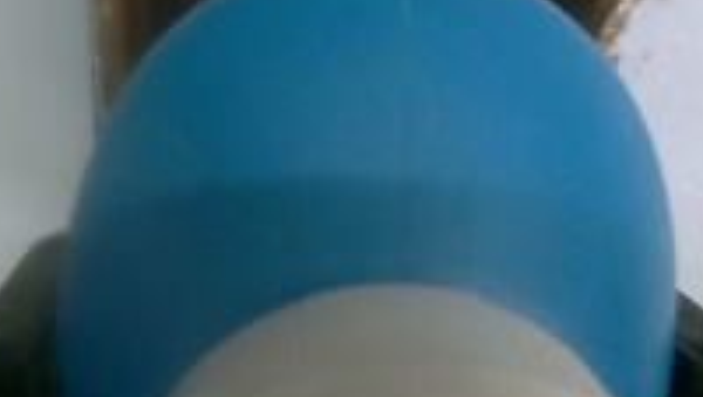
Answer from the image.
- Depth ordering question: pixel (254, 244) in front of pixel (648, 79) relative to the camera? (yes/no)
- yes
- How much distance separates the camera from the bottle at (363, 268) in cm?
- approx. 7.0 centimeters
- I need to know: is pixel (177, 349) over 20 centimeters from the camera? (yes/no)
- no
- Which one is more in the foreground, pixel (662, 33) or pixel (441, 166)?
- pixel (441, 166)
